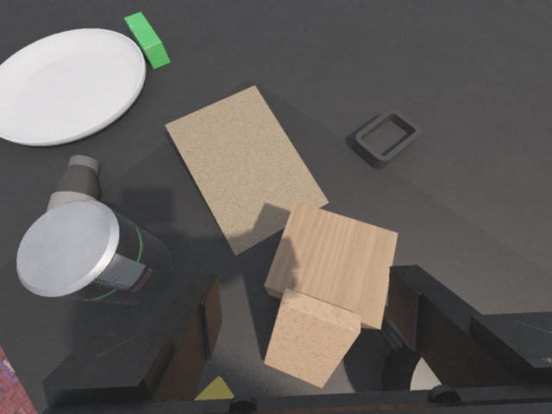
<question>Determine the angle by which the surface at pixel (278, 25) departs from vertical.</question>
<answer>90°</answer>
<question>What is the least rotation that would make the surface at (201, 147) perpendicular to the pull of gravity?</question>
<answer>12°</answer>
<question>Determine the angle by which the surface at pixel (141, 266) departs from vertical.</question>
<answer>0°</answer>
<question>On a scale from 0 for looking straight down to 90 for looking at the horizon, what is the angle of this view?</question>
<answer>24°</answer>
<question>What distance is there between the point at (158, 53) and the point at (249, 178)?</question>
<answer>277 millimeters</answer>
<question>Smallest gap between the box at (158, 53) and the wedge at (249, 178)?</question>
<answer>165 millimeters</answer>
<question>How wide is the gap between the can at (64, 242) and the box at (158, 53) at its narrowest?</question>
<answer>294 millimeters</answer>
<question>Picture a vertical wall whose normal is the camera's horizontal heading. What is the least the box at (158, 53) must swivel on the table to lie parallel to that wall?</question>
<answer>58°</answer>
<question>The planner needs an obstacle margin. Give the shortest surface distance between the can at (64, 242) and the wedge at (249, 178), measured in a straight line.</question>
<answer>62 millimeters</answer>
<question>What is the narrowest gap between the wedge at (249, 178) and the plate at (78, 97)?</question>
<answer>88 millimeters</answer>
